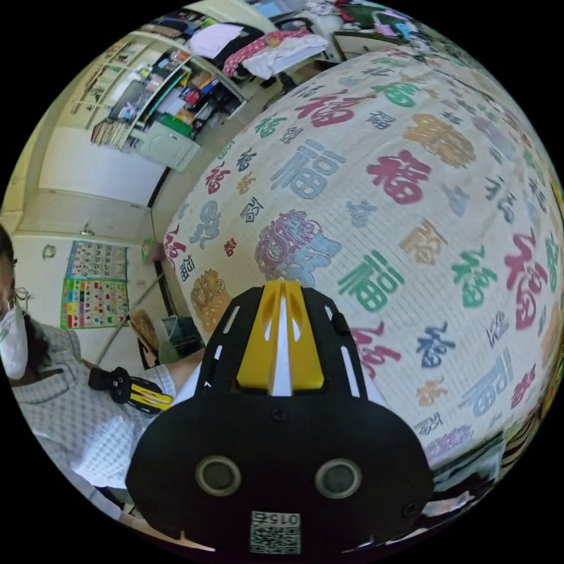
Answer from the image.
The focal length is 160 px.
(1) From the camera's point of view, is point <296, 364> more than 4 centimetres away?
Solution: yes
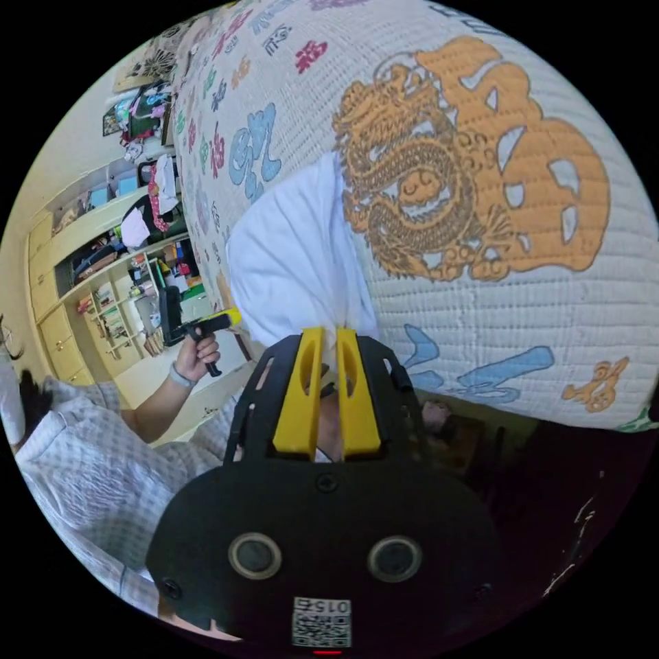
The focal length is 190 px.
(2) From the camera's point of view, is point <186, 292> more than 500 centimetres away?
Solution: no
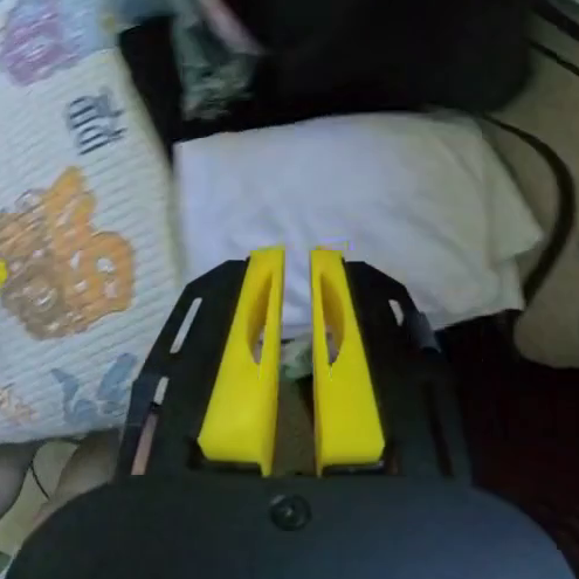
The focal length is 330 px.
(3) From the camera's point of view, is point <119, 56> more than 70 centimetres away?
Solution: no
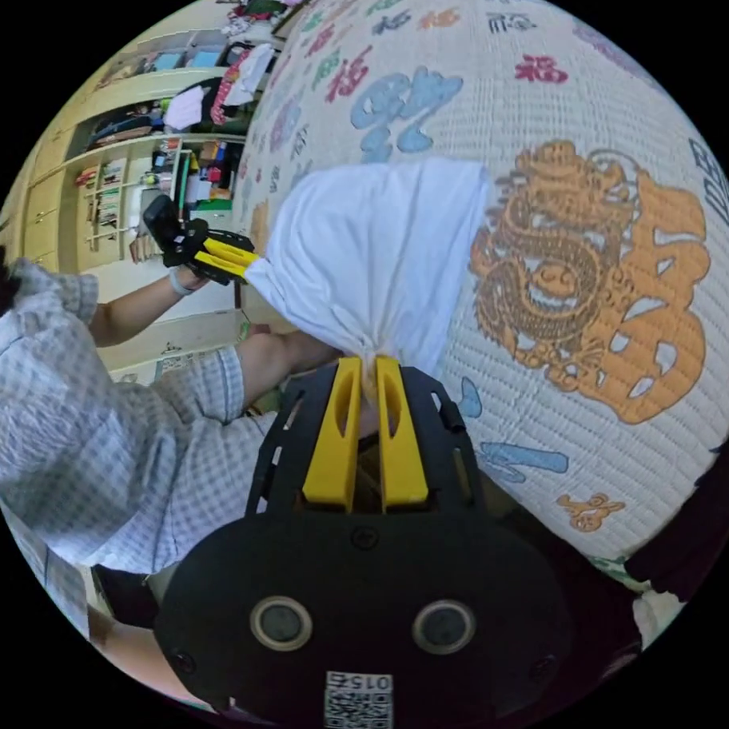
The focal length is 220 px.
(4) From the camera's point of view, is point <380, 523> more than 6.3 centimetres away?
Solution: no
